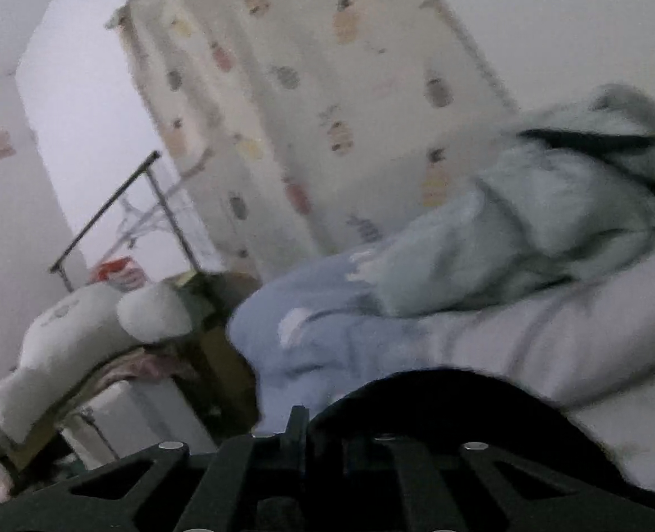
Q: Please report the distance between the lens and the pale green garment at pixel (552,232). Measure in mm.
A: approx. 572 mm
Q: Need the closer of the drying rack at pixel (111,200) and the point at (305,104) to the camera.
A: the point at (305,104)
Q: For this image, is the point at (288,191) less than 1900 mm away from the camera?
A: yes
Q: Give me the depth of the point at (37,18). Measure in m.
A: approx. 1.646 m
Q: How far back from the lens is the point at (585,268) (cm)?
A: approx. 59.4 cm
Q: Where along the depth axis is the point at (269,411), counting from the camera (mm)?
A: approx. 949 mm
